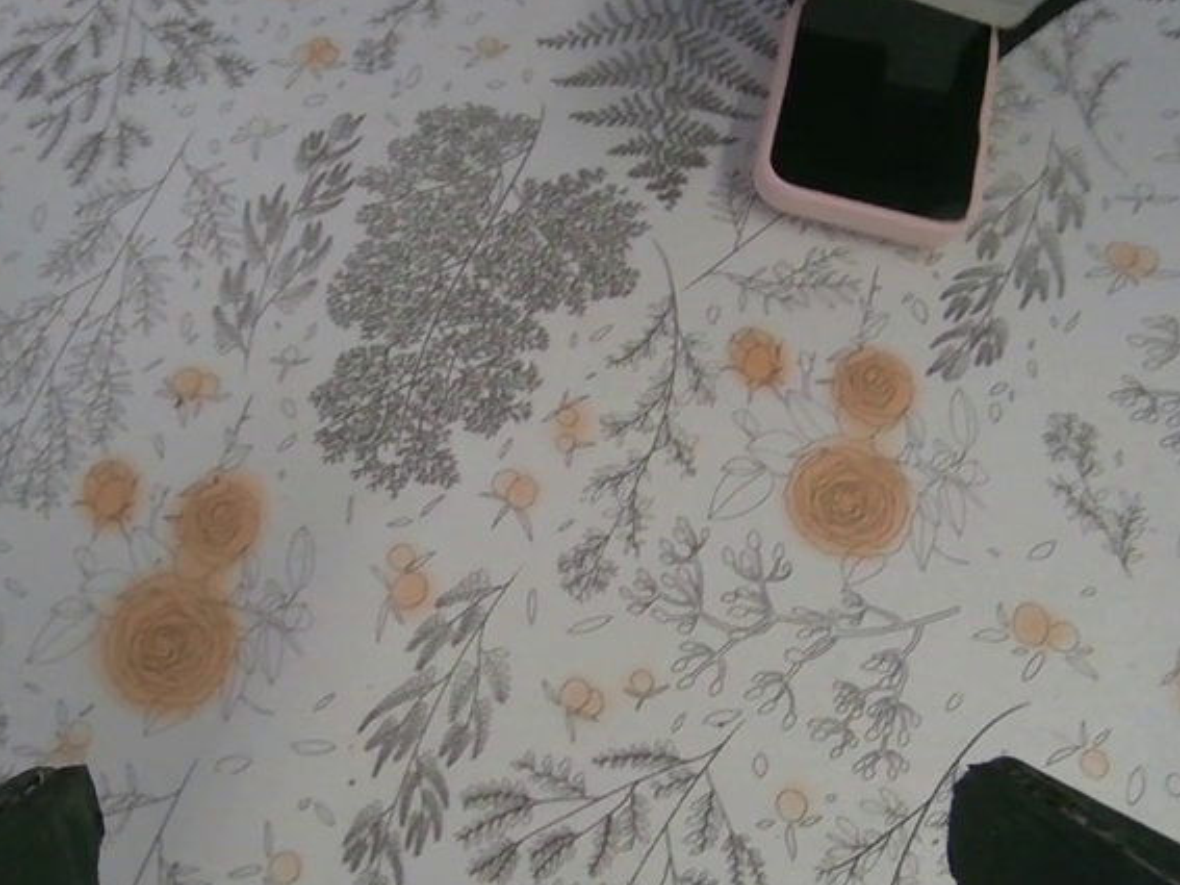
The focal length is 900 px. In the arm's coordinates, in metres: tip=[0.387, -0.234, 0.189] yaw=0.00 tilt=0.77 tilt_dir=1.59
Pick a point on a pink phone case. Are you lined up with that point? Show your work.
Pink phone case: pixel (893, 225)
Spot straight below the gripper: (534, 806)
Gap right in the picture ≈ 0.127 m
Gap up in the picture ≈ 0.186 m
Picture right, in the arm's axes = (cos(yaw), sin(yaw)) = (cos(0.00), sin(0.00)) = (1.000, 0.000)
Picture up, in the arm's axes = (-sin(yaw), cos(yaw)) = (0.000, 1.000)
Move = gap right · picture right + gap up · picture up = 0.127 · (1.000, 0.000) + 0.186 · (0.000, 1.000) = (0.127, 0.186) m
Goal = tip + move = (0.387, -0.234) + (0.127, 0.186) = (0.514, -0.048) m
Distance to move = √(0.127² + 0.186²) = 0.225 m
Lined up (within 0.02 m)? 0.225 ≥ 0.02, so no
